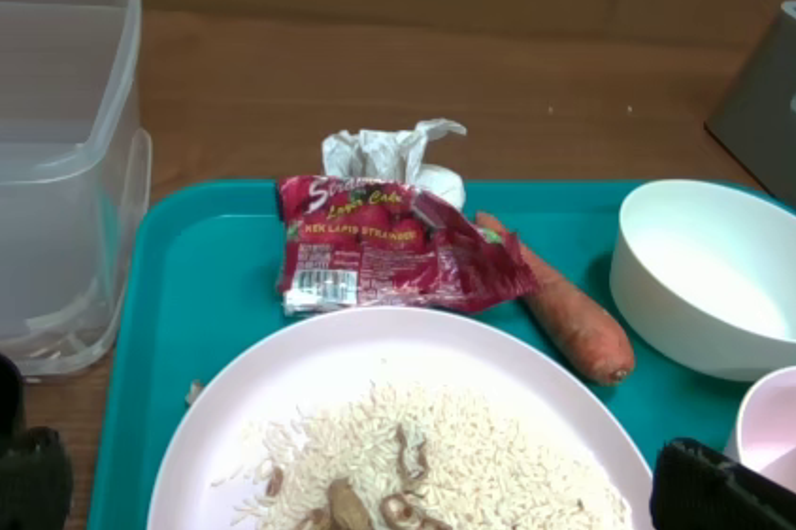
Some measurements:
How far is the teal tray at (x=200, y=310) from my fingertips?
218 mm.
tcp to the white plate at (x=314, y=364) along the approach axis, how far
145 mm.
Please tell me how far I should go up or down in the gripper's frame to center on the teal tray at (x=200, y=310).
Down: 88 mm.
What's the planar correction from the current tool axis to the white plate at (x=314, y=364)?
Left: 22 mm, down: 91 mm.
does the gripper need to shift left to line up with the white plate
Yes.
